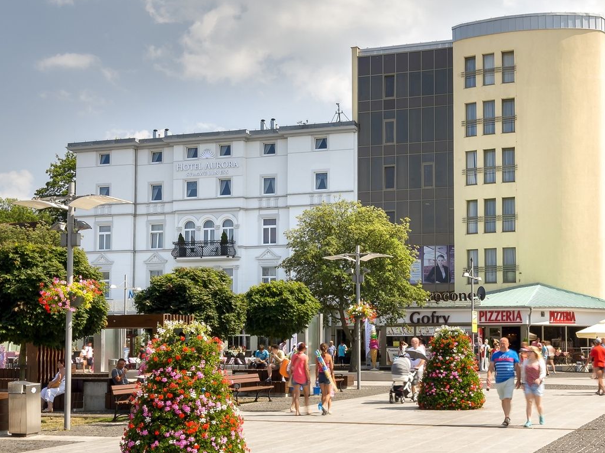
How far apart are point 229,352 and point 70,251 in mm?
27181

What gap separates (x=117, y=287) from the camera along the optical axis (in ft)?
189

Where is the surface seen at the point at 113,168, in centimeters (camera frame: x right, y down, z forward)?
(-1267, -393, 6585)

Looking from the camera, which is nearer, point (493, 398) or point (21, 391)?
point (21, 391)

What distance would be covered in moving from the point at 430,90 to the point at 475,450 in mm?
47044

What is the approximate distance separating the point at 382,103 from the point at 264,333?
923 inches

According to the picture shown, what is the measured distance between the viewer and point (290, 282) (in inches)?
1715

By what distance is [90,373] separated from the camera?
3179 centimetres

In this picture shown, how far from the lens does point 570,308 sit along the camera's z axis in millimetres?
54465

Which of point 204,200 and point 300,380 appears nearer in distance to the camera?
point 300,380

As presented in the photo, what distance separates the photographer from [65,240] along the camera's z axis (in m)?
20.0

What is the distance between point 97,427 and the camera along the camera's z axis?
2020 cm

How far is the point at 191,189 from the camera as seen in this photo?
63.5 meters

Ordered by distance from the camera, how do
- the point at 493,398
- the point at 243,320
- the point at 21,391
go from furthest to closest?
the point at 243,320 → the point at 493,398 → the point at 21,391

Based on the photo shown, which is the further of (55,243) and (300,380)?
(55,243)

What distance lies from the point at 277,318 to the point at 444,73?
81.5 ft

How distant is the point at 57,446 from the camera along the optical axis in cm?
1676

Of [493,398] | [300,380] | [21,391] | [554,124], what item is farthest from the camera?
[554,124]

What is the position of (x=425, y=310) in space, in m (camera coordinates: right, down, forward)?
(7.28, 4.97, 58.29)

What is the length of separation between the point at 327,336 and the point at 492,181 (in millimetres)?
13762

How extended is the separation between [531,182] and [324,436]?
42.9 metres

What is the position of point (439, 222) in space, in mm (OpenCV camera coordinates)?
(8341, -253, 60096)

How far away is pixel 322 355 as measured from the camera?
2497 centimetres
